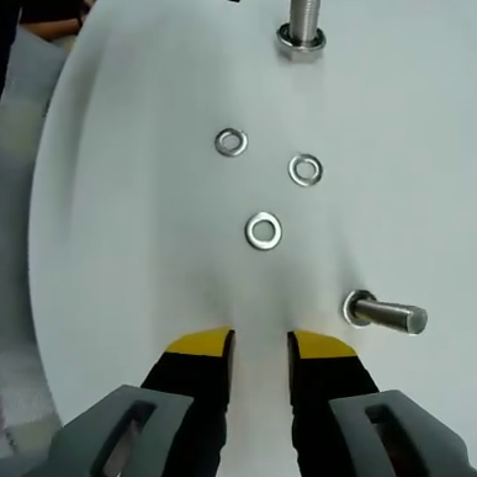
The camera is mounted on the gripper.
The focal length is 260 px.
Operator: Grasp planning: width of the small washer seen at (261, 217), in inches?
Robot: about 0.7in
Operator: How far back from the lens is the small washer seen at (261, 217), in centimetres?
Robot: about 13.8cm
